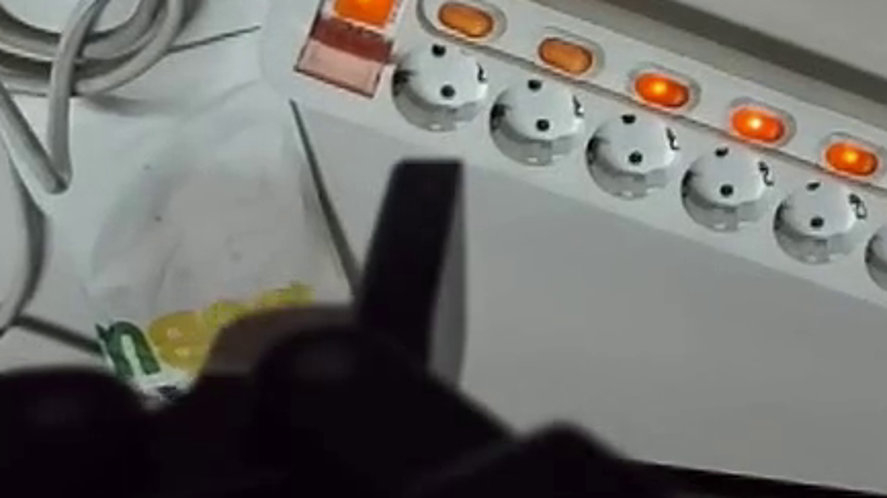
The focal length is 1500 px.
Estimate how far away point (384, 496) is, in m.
0.10
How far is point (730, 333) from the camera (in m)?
0.70
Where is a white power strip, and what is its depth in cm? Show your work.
Location: (490, 56)
Edges: (602, 209), (674, 12)
Span in pixels = √((674 - 602)² + (209 - 12)²) = 210 px
Physical span ≈ 8.8 cm
Distance from the camera = focal length · physical span / span in pixels = 1500 · 8.8 / 210 = 62.9 cm
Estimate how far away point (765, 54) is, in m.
0.64
